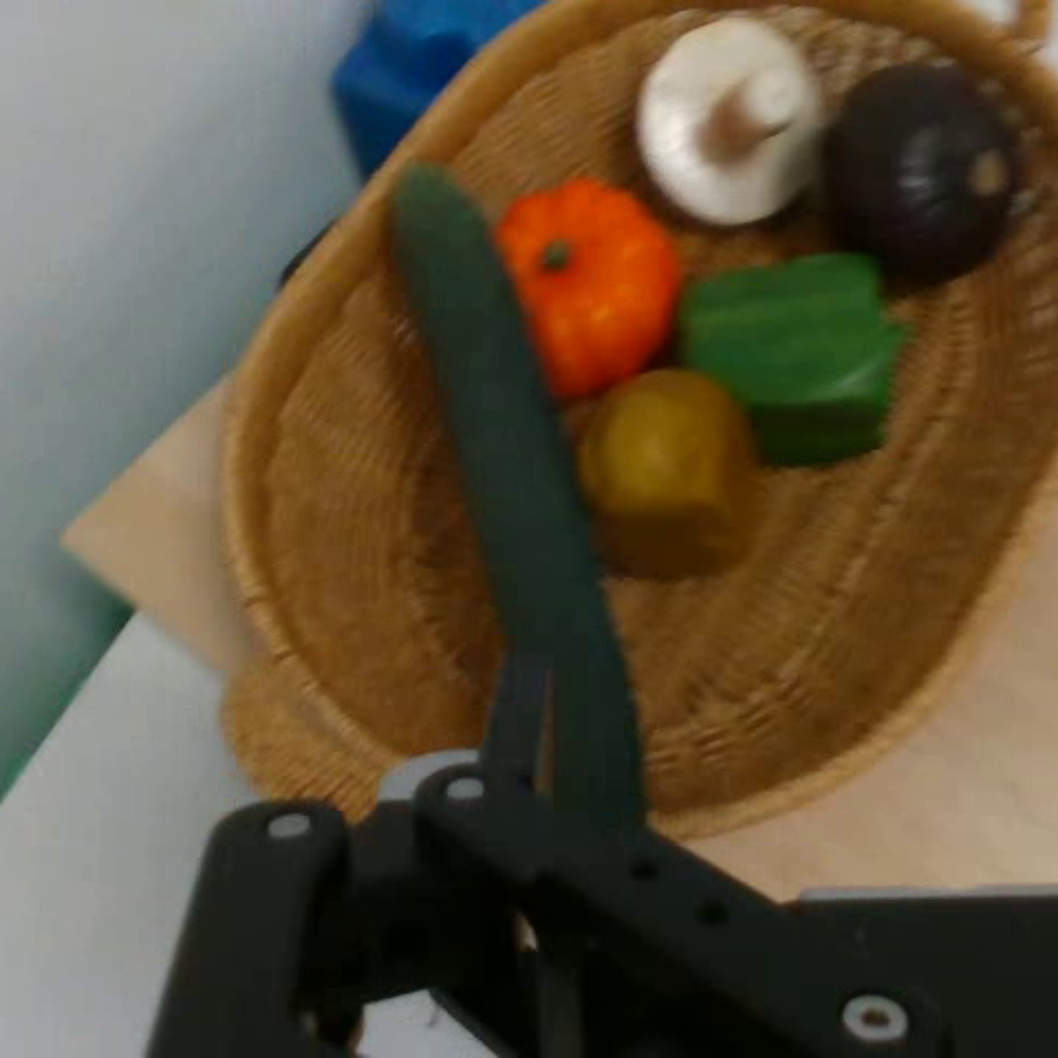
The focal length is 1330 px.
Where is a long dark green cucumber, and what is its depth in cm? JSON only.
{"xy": [492, 441], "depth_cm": 42.2}
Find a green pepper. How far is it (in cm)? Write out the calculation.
Location: (801, 351)
Edge pixels: (777, 266), (817, 464)
Apparent span = √((817 − 777)² + (464 − 266)²) = 202 px
Physical span ≈ 7.6 cm
Distance from the camera = focal length × physical span ÷ apparent span = 1330 × 7.6 ÷ 202 = 50.0 cm
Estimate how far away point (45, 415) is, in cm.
66.0
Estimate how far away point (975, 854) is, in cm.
45.4
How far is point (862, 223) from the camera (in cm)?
49.7
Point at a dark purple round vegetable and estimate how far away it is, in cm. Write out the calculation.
Location: (922, 166)
Edge pixels: (922, 65), (922, 283)
Apparent span = 283 − 65 = 218 px
Physical span ≈ 7.9 cm
Distance from the camera = focal length × physical span ÷ apparent span = 1330 × 7.9 ÷ 218 = 48.2 cm
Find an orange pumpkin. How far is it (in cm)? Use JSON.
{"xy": [591, 274], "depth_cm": 48.3}
